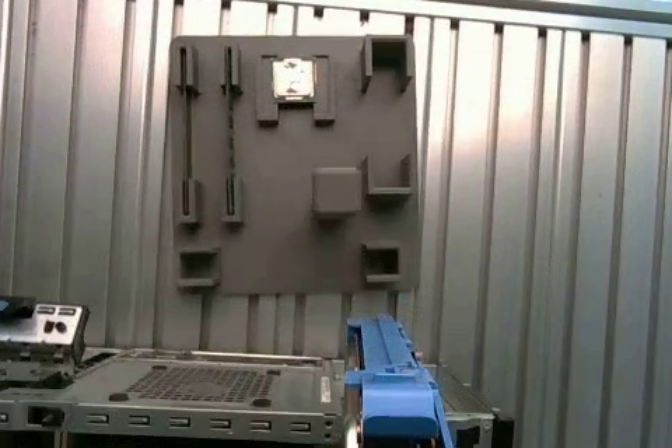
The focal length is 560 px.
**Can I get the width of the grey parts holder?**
201 millimetres

